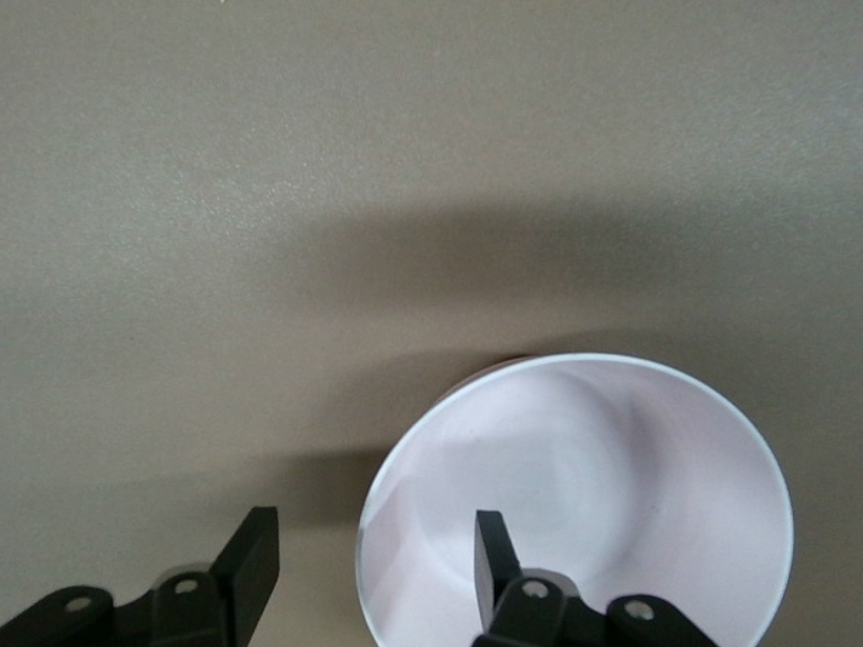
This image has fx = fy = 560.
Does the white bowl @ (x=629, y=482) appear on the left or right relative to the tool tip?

right

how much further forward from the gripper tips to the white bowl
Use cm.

2.2

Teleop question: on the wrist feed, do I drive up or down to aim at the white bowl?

up

